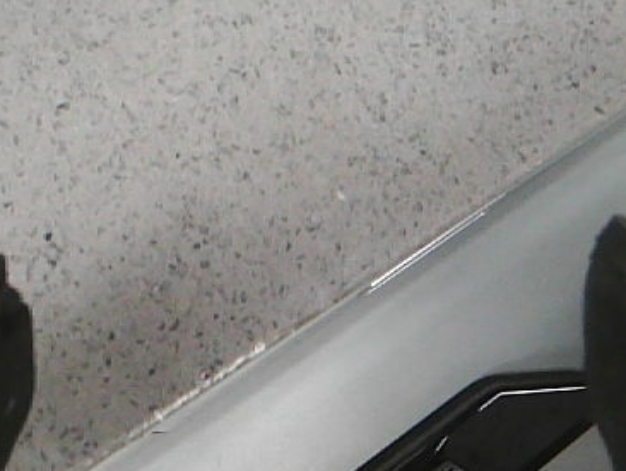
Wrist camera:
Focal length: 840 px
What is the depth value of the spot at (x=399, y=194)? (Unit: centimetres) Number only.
26.9
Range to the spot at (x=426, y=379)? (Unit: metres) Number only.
0.992
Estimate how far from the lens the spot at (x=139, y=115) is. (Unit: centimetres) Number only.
26.6
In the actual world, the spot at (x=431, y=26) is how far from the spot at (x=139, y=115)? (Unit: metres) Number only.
0.104
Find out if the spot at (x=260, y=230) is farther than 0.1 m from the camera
yes
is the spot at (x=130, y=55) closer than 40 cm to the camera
yes
